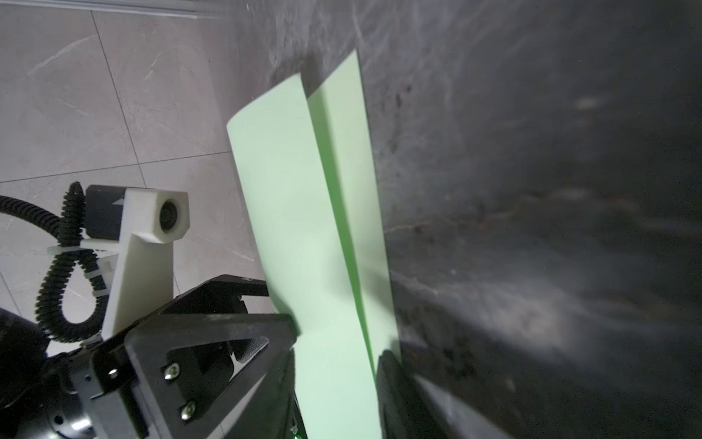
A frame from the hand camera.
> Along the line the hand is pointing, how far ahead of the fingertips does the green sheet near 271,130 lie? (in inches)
About 2.2 in.
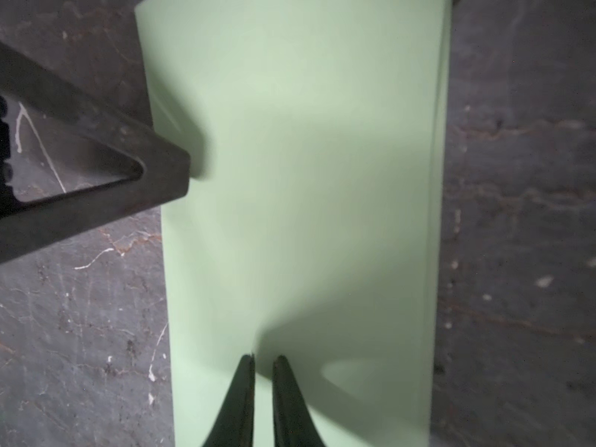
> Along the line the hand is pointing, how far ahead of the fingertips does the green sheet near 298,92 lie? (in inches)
About 1.0 in.
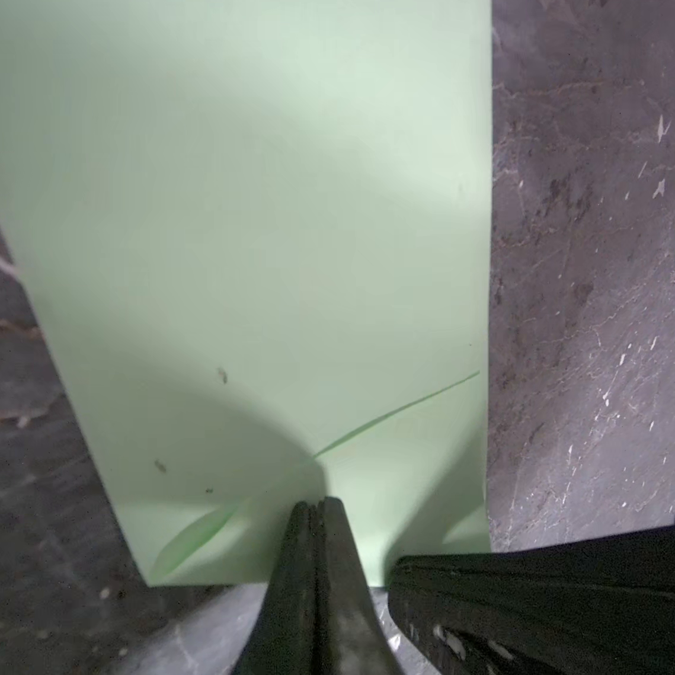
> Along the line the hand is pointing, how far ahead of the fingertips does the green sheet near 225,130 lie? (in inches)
About 0.4 in.
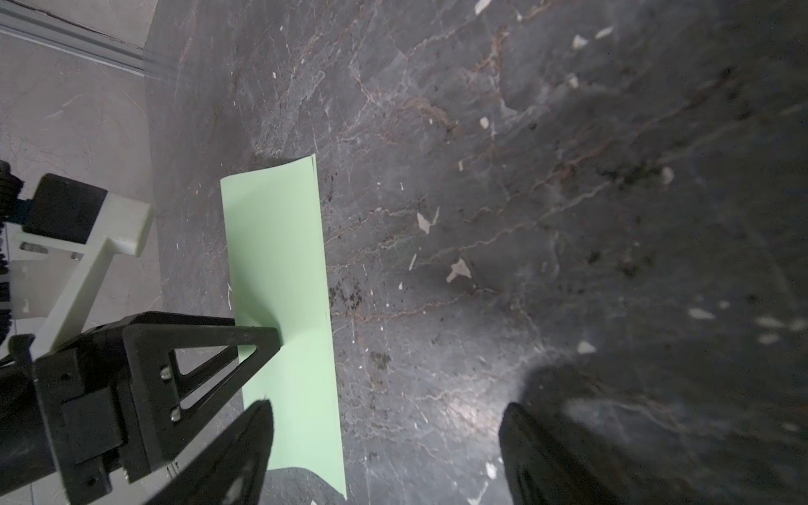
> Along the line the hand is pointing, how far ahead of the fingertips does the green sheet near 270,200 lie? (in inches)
About 5.1 in.
